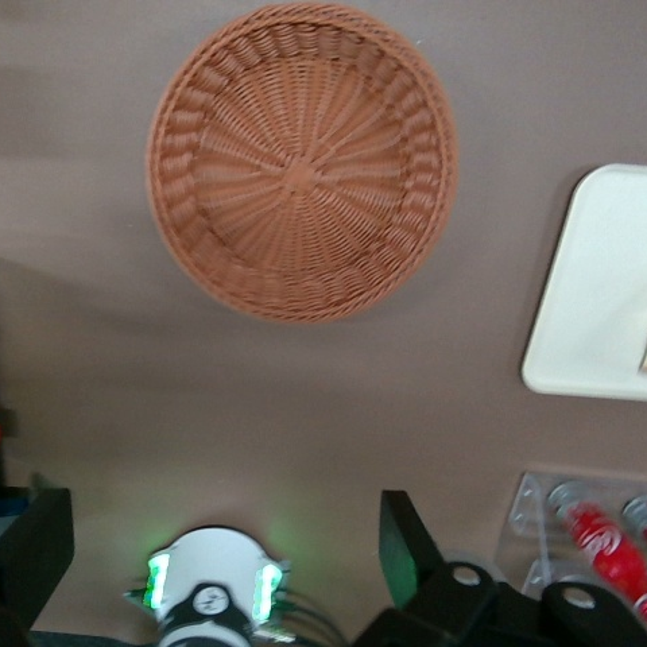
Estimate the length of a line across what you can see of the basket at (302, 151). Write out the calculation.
Actual size ≈ 28.9 cm
Edges: (147, 162), (456, 162)
Size in pixels = 456 − 147 = 309 px
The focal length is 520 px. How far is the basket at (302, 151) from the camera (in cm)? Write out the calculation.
Depth = focal length × actual size ÷ size in pixels = 520 × 28.9 ÷ 309 = 48.6 cm
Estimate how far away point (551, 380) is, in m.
0.635
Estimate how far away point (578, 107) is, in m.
0.518
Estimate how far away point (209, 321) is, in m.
0.620
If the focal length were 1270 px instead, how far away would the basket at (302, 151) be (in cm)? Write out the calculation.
Depth = focal length × actual size ÷ size in pixels = 1270 × 28.9 ÷ 309 = 118.8 cm
